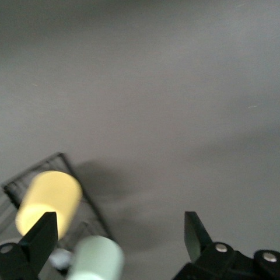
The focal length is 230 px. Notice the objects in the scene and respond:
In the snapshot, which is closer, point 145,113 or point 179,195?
point 145,113

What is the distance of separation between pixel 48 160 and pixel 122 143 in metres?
0.145

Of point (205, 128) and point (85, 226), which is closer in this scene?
point (205, 128)

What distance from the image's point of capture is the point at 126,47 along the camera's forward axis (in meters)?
0.388

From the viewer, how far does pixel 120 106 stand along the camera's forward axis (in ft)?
1.335

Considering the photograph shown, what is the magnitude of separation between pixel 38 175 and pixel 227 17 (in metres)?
0.442

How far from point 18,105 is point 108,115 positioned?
0.164 metres

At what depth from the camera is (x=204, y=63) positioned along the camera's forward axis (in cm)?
39.9

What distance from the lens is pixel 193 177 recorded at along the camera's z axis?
0.439 meters

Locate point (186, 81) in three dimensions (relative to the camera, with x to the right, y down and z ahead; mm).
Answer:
(82, -103, 403)

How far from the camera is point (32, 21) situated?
0.373m

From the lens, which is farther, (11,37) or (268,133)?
(268,133)

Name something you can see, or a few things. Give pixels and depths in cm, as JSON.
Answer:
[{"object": "yellow cup", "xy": [48, 201], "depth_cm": 28.9}, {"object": "grey-green cup", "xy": [97, 259], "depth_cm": 32.7}, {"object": "holder", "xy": [68, 166], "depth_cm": 42.4}]

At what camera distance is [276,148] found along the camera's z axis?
0.435 meters

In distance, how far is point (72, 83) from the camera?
0.396 metres

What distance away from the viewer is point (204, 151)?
0.430 m

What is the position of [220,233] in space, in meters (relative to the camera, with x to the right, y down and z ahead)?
(0.165, 0.191, 0.464)

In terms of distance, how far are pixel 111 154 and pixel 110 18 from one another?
0.777 ft
